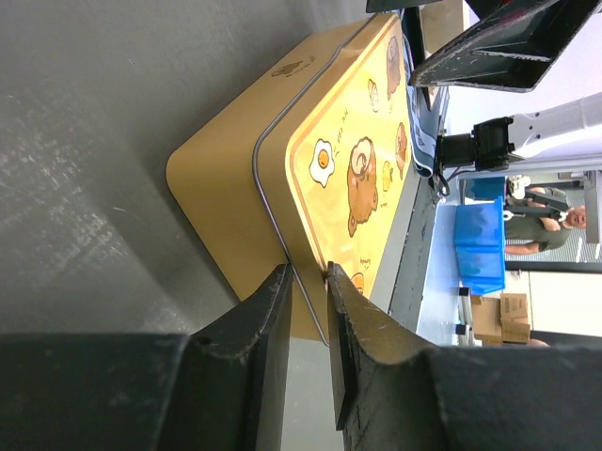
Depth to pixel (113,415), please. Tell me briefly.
That's 0.030m.
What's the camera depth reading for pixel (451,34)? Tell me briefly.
0.537m.
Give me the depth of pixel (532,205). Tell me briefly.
The depth is 1.527m.
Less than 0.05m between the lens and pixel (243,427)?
no
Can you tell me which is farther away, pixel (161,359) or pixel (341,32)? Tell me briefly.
It's pixel (341,32).
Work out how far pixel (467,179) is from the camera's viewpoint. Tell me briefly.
Its depth is about 1.089m.
